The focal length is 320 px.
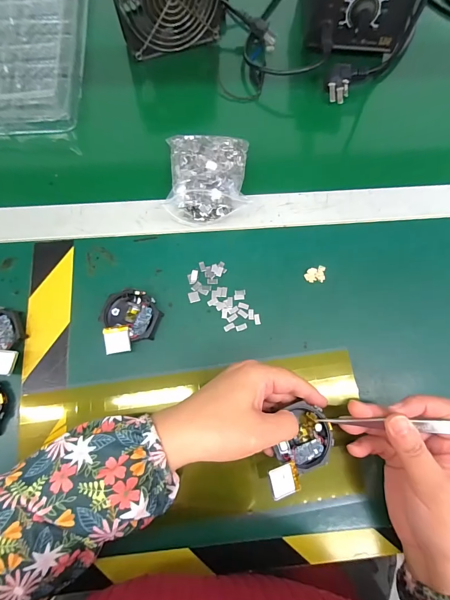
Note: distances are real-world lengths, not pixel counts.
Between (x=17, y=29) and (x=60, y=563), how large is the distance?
1.885 ft

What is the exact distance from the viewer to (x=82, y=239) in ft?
1.091

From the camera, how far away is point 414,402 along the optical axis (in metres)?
0.235

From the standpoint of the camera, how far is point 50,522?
0.637 feet

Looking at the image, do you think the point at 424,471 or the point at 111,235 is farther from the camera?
the point at 111,235

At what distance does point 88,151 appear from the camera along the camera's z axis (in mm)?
718

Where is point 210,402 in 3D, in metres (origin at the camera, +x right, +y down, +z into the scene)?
(-0.010, 0.071, 0.222)

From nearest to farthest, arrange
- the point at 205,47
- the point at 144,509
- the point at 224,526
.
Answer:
1. the point at 144,509
2. the point at 224,526
3. the point at 205,47

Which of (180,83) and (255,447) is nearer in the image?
(255,447)

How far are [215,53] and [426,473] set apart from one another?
54.8 centimetres

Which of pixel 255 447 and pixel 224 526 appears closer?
pixel 255 447

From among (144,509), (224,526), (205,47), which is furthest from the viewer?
(205,47)

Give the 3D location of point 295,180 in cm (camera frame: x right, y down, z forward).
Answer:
(14.2, -23.9, 65.0)

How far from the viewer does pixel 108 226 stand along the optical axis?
13.34 inches

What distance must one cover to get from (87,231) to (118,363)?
5.72 inches

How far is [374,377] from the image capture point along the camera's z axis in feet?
0.996

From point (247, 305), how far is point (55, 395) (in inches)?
7.71

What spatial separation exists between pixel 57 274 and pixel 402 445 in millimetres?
333

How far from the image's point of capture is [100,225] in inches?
13.37

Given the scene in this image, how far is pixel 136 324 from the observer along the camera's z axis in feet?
0.986

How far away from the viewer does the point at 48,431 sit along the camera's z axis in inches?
10.98

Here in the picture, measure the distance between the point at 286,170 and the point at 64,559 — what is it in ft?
2.087

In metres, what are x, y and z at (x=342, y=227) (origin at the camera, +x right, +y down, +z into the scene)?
(0.128, -0.079, 0.355)
